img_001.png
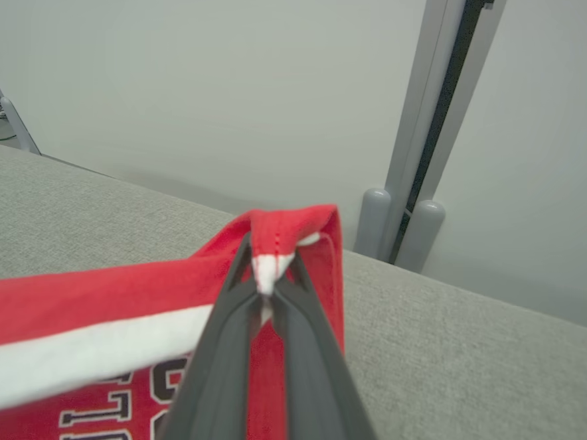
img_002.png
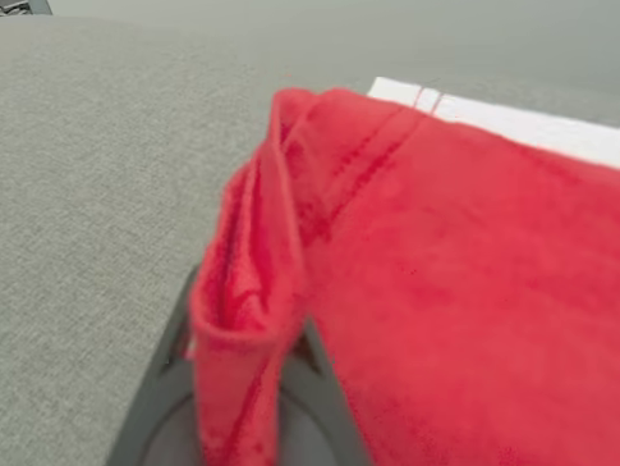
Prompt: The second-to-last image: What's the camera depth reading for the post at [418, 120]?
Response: roughly 39.7 cm

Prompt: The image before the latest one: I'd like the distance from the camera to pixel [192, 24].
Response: roughly 42.7 cm

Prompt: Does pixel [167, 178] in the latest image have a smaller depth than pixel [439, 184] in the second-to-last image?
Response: yes

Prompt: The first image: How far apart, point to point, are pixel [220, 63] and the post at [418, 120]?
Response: roughly 27.5 cm

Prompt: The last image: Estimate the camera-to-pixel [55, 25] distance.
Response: roughly 51.1 cm

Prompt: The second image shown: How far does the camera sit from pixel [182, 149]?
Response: roughly 30.1 cm

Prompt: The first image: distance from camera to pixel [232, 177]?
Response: roughly 56.8 cm

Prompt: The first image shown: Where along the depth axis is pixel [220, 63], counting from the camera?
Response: roughly 44.6 cm

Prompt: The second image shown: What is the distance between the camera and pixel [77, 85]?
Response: roughly 37.9 cm

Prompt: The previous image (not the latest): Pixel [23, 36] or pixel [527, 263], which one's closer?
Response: pixel [527, 263]

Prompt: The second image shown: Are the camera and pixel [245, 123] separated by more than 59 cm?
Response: no

